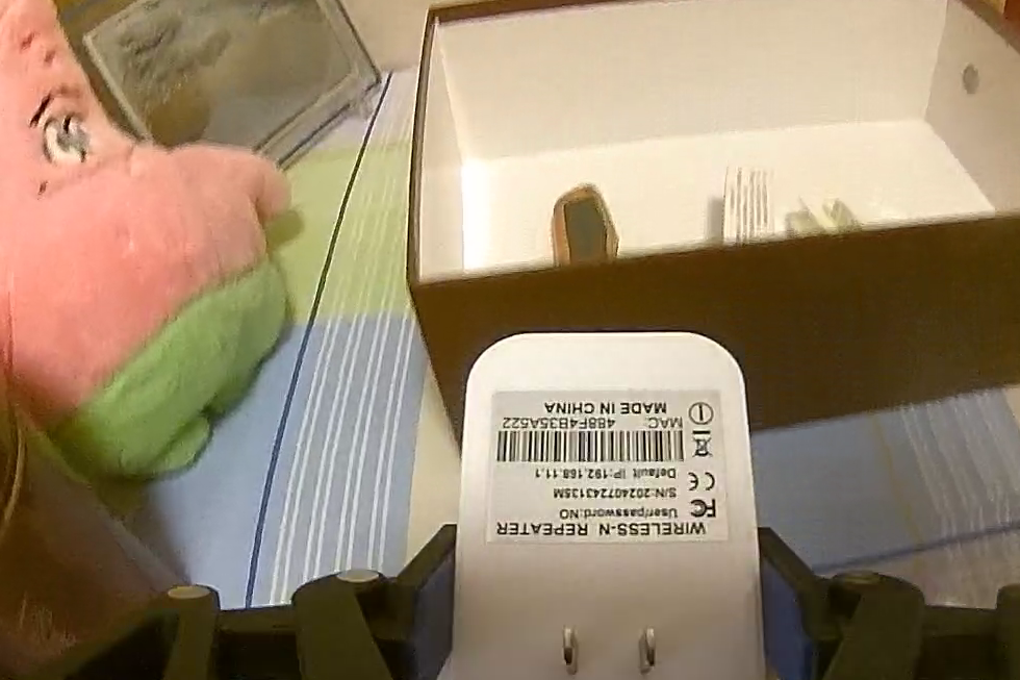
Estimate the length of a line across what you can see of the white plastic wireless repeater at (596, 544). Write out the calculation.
Real size ≈ 5.3 cm
Edge pixels: (457, 544), (758, 544)
Size in the image = 758 - 457 = 301 px
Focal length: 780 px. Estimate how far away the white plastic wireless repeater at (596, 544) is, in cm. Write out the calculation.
Depth = focal length · real size / size in the image = 780 · 5.3 / 301 = 13.7 cm
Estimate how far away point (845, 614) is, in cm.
10.0
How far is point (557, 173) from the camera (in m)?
0.49
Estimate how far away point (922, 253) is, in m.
0.28
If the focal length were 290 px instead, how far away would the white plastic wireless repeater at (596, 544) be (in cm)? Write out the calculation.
Depth = focal length · real size / size in the image = 290 · 5.3 / 301 = 5.1 cm
